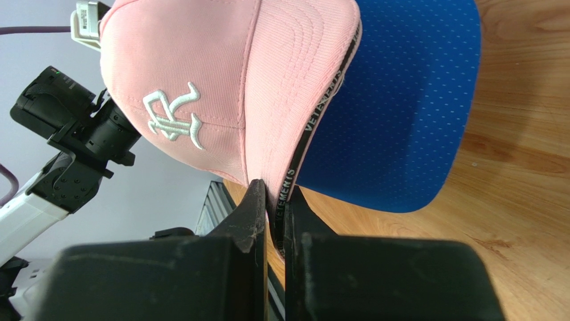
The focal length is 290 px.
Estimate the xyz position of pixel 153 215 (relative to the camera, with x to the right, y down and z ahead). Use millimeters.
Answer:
(-363, 158, 811)

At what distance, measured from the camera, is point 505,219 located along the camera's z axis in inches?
7.71

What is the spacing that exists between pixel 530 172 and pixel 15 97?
842mm

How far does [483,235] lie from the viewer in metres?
0.206

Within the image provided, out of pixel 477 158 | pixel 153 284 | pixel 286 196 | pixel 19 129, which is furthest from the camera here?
pixel 19 129

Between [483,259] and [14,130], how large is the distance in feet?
2.762

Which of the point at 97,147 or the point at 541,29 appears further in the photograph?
the point at 97,147

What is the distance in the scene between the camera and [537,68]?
0.198 m

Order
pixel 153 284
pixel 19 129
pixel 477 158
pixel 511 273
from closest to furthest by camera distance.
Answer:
1. pixel 153 284
2. pixel 511 273
3. pixel 477 158
4. pixel 19 129

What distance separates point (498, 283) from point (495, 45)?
180mm

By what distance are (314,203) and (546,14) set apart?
286 millimetres

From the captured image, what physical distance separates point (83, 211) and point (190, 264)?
878 millimetres

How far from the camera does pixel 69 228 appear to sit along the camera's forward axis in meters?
0.742

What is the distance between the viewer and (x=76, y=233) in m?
0.752

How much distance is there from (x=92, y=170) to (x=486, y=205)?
0.414 meters

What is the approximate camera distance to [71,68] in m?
0.614

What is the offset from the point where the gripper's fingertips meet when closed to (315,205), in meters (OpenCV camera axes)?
(0.047, 0.044, 0.236)

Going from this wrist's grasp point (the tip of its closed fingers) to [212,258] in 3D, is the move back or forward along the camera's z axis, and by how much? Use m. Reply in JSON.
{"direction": "back", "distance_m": 0.116}

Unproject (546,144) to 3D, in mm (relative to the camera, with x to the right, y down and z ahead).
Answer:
(173, -10, 186)

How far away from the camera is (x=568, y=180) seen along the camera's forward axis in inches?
6.81

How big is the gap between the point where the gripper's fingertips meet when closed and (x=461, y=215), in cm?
16.1

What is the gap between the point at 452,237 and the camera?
0.736 ft

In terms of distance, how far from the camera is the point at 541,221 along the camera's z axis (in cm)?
18.0

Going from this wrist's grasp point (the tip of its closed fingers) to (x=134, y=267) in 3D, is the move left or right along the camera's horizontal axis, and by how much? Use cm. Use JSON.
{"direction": "left", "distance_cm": 1.6}

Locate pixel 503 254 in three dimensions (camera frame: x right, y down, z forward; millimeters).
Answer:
(151, 65, 193)

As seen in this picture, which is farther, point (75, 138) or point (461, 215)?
point (75, 138)

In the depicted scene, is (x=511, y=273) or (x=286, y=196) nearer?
(x=286, y=196)
